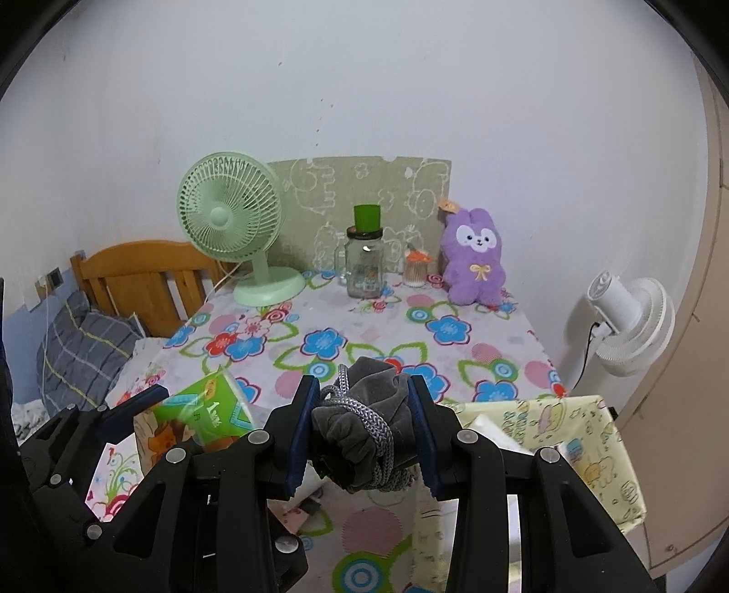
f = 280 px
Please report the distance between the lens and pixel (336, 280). The camera is 65.8 cm from pixel (336, 280).
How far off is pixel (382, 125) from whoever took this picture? I'd estimate 51.0 cm.
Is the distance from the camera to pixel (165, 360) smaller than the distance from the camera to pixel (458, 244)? yes
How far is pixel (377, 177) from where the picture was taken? It's about 57.6 cm away.
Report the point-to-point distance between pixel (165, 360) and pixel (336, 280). I'd say 41.6 cm.
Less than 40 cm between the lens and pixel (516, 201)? no
